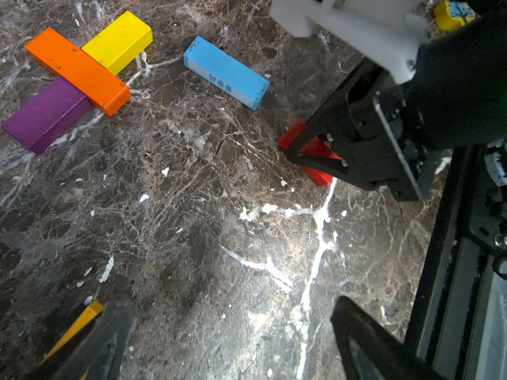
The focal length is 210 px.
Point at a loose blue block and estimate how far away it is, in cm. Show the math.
Position in the image: (227, 72)
Endpoints: (187, 48), (263, 96)
Size in pixels = √((263 − 187)² + (96 − 48)²) = 90 px
Actual size ≈ 8.7 cm
Depth = focal length × actual size ÷ size in pixels = 210 × 8.7 ÷ 90 = 20.3 cm
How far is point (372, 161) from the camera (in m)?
0.121
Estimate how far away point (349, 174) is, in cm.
15.7
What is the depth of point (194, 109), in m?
0.212
